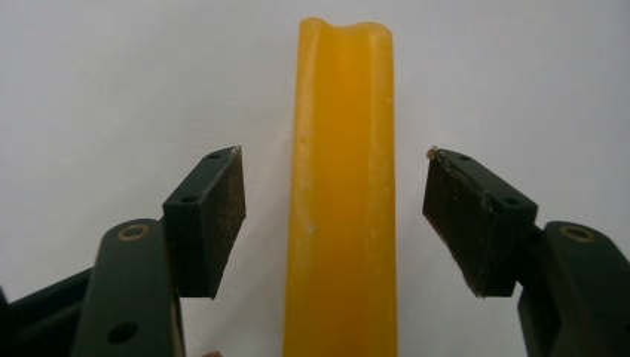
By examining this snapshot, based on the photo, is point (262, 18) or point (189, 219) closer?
point (189, 219)

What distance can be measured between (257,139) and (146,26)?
84 mm

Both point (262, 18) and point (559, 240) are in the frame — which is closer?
point (559, 240)

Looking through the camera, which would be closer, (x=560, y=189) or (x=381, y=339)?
(x=381, y=339)

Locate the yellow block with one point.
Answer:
[342, 185]

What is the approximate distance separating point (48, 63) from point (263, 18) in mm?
109

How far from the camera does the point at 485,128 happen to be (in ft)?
0.547

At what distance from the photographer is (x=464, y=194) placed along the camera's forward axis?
8.6cm

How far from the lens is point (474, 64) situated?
6.82 inches

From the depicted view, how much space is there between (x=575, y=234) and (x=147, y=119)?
0.167 m

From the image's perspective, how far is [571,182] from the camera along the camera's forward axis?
0.165m

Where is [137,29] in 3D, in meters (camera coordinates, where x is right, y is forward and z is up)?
(-0.091, 0.164, 0.077)

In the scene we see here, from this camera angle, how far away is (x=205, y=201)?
7.7 centimetres

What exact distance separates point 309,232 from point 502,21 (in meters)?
0.177

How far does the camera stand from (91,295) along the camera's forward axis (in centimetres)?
5.6

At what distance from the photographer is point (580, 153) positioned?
168 millimetres

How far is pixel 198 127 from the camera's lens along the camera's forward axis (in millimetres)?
156

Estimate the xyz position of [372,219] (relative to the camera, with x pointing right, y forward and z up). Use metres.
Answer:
(0.015, 0.084, -0.011)
